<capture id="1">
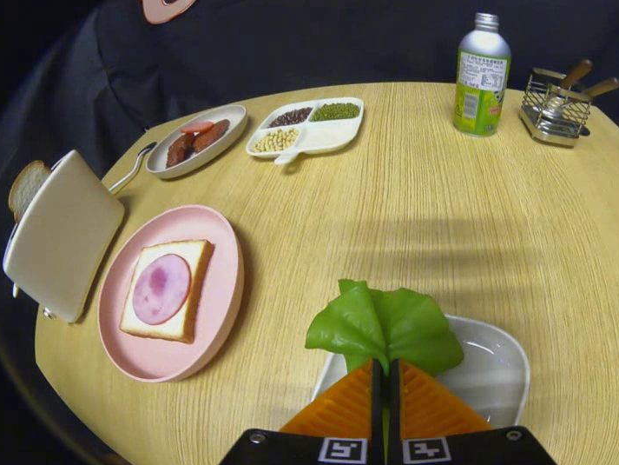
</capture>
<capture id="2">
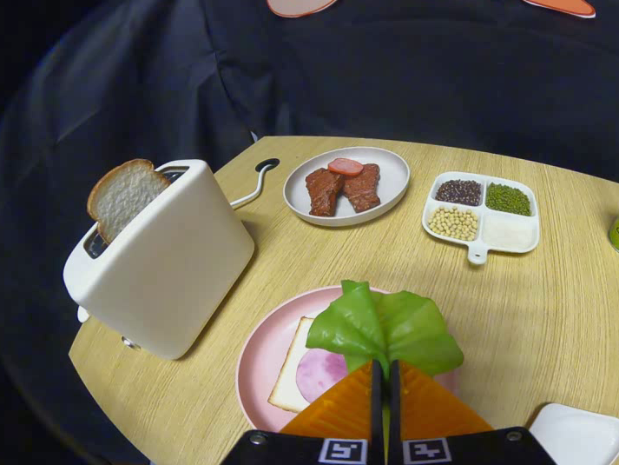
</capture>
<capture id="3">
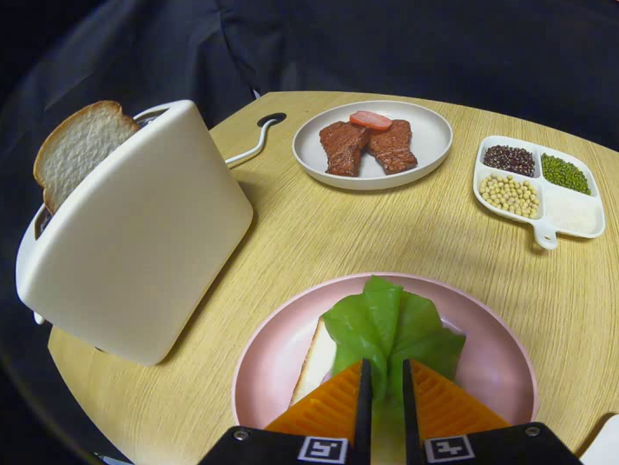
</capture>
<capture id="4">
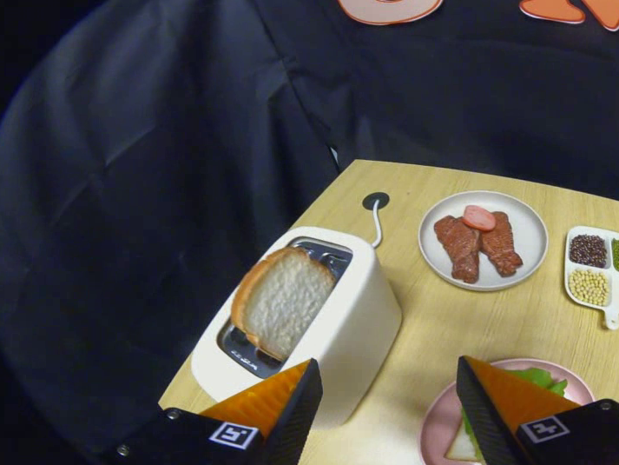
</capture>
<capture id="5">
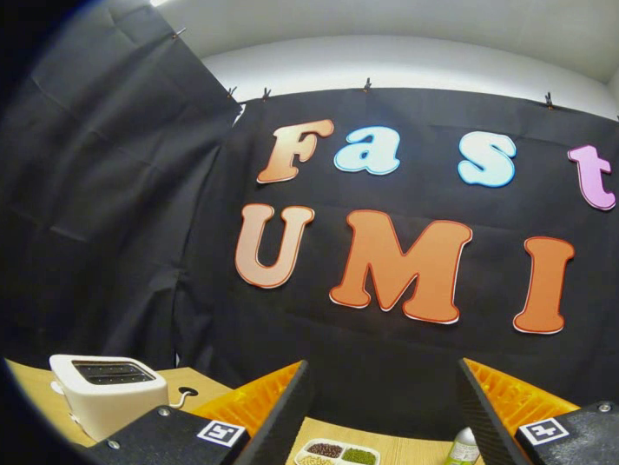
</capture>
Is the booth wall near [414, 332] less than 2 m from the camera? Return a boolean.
true
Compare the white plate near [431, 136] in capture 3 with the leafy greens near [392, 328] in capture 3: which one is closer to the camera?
the leafy greens
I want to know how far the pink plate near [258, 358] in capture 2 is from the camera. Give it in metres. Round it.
0.26 m
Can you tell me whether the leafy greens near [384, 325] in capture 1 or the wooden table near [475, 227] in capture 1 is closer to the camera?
the leafy greens
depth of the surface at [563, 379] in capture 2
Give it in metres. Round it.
0.15 m
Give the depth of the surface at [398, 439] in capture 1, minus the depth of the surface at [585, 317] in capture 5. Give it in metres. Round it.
-0.39 m
